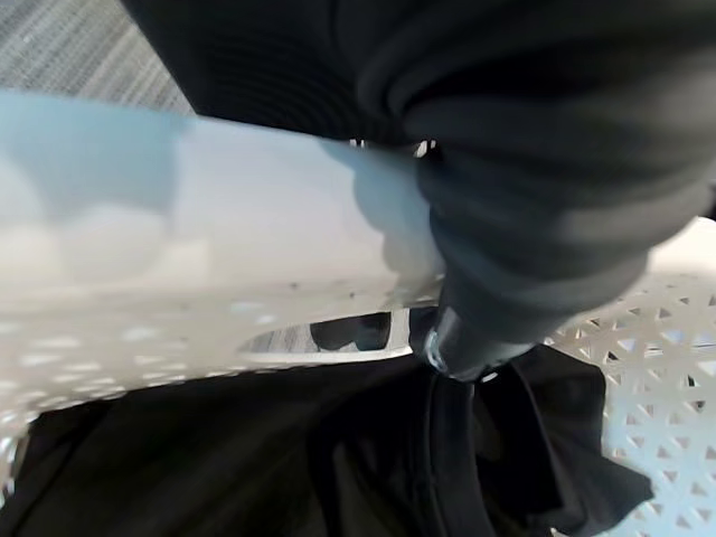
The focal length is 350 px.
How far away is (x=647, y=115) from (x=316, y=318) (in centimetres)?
6.9

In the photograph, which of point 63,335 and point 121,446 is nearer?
point 63,335

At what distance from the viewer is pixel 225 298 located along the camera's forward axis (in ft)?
0.202

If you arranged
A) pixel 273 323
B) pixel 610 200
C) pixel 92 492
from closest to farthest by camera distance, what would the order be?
1. pixel 610 200
2. pixel 273 323
3. pixel 92 492

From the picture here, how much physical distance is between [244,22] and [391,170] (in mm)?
32

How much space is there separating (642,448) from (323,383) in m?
0.164

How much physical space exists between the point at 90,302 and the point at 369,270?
0.146ft

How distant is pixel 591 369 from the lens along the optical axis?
187mm

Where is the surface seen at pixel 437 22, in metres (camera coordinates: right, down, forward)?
(0.009, -0.032, 0.042)

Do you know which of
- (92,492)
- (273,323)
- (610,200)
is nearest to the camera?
(610,200)

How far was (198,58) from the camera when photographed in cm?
5.8

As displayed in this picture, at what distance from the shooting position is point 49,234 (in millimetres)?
46

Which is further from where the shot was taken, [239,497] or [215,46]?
[239,497]

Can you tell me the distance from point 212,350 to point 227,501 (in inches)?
2.45

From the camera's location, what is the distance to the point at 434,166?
6.1cm

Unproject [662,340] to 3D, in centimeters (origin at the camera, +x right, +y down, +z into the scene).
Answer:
(14.3, 2.5, 16.8)

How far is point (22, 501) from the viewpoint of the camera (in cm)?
10.9

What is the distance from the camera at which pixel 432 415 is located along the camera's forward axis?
0.466 ft

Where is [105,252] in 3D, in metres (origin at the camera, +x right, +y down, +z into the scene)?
(-0.037, -0.005, 0.049)

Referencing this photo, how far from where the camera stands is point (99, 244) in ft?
0.159

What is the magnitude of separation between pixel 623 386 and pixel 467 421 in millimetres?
105

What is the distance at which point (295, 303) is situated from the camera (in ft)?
0.238

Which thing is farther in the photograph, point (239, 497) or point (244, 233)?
point (239, 497)
